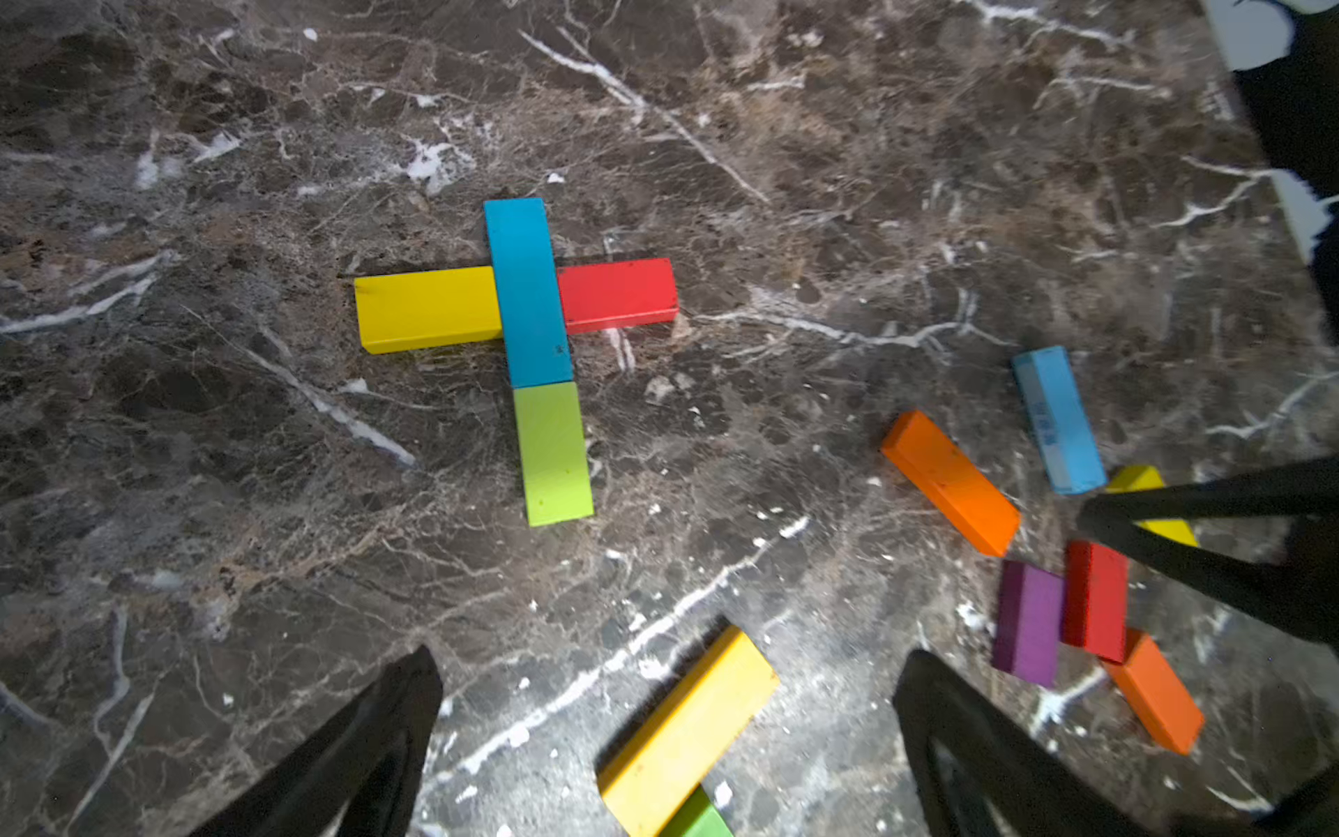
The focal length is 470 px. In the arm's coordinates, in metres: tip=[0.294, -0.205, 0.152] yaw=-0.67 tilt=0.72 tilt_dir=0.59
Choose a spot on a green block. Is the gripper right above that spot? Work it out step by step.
Green block: pixel (555, 475)
Spot straight below the gripper: (584, 579)
Gap right in the image ≈ -0.015 m
Gap up in the image ≈ 0.045 m
Image right, in the arm's axes = (cos(yaw), sin(yaw)) = (cos(-0.67), sin(-0.67)) = (0.784, -0.621)
Image up, in the arm's axes = (-sin(yaw), cos(yaw)) = (0.621, 0.784)
Move = gap right × image right + gap up × image up = -0.015 × (0.784, -0.621) + 0.045 × (0.621, 0.784) = (0.016, 0.045) m
Goal = tip + move = (0.294, -0.205) + (0.016, 0.045) = (0.310, -0.160) m
Length of the move = √(0.016² + 0.045²) = 0.048 m
Lined up (within 0.02 m)? 0.048 ≥ 0.02, so no
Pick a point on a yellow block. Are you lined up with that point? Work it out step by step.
Yellow block: pixel (694, 725)
Spot straight below the gripper: (584, 579)
Gap right in the image ≈ 0.050 m
Gap up in the image ≈ -0.060 m
Image right, in the arm's axes = (cos(yaw), sin(yaw)) = (cos(-0.67), sin(-0.67)) = (0.784, -0.621)
Image up, in the arm's axes = (-sin(yaw), cos(yaw)) = (0.621, 0.784)
Move = gap right × image right + gap up × image up = 0.050 × (0.784, -0.621) + (-0.060) × (0.621, 0.784) = (0.002, -0.078) m
Goal = tip + move = (0.294, -0.205) + (0.002, -0.078) = (0.296, -0.283) m
Length of the move = √(0.002² + (-0.078)²) = 0.078 m
Lined up (within 0.02 m)? 0.078 ≥ 0.02, so no
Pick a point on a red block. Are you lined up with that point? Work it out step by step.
Red block: pixel (616, 294)
Spot straight below the gripper: (584, 579)
Gap right in the image ≈ 0.011 m
Gap up in the image ≈ 0.131 m
Image right, in the arm's axes = (cos(yaw), sin(yaw)) = (cos(-0.67), sin(-0.67)) = (0.784, -0.621)
Image up, in the arm's axes = (-sin(yaw), cos(yaw)) = (0.621, 0.784)
Move = gap right × image right + gap up × image up = 0.011 × (0.784, -0.621) + 0.131 × (0.621, 0.784) = (0.090, 0.096) m
Goal = tip + move = (0.294, -0.205) + (0.090, 0.096) = (0.384, -0.109) m
Length of the move = √(0.090² + 0.096²) = 0.132 m
Lined up (within 0.02 m)? 0.132 ≥ 0.02, so no
